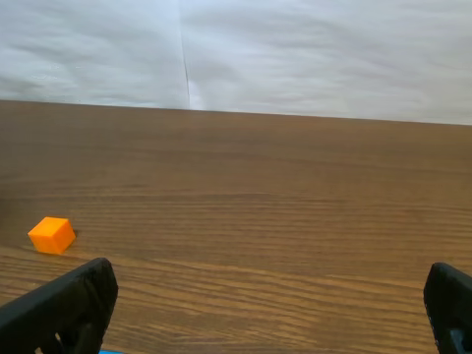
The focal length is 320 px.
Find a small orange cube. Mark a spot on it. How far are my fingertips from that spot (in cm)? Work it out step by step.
Where the fingertips would meet: at (268, 279), depth: about 9.9 cm
Small orange cube: at (51, 235), depth: about 31.9 cm
Ahead = object depth - fingertip depth = 31.9 - 9.9 = 22.0 cm
Right of the fingertips: about -21.6 cm
Down from the fingertips: about 2.5 cm
Distance = sqrt(ahead^2 + right^2 + down^2) = sqrt(22.0^2 + (-21.6)^2 + 2.5^2) = 30.9 cm
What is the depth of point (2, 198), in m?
0.410
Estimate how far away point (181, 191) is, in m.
0.428
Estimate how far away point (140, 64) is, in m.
0.615
